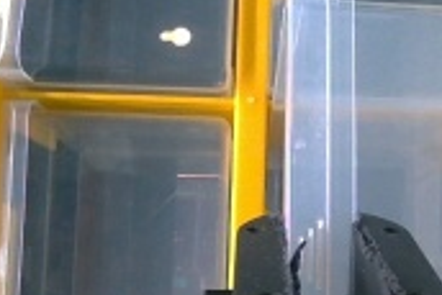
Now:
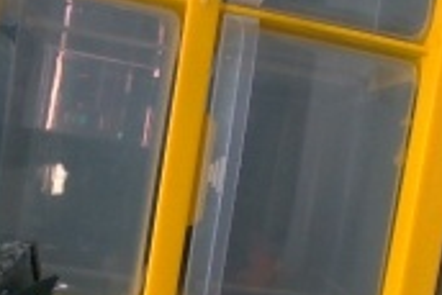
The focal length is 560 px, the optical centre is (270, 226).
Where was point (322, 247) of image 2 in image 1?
out of view
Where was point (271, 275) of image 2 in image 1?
out of view
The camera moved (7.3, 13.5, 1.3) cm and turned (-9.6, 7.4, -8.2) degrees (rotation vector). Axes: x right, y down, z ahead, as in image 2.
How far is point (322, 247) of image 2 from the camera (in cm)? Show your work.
Match in image 1: out of view, so can't triangulate
Depth ~ 22.2 cm
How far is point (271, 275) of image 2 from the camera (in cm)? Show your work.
Match in image 1: out of view, so can't triangulate
Depth ~ 21.7 cm
